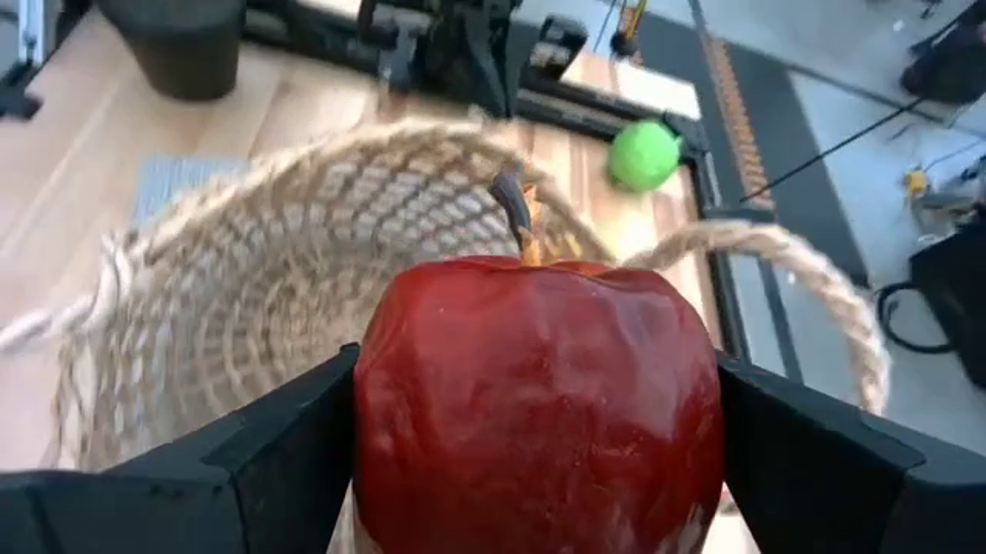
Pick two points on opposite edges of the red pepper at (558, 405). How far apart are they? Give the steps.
Real span ~ 6.2 cm
Opposite edges: (358, 405), (720, 405)
Span in the image = 720 - 358 = 362 px
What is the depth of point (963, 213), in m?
2.274
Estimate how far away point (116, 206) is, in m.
0.418
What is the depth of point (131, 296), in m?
0.188
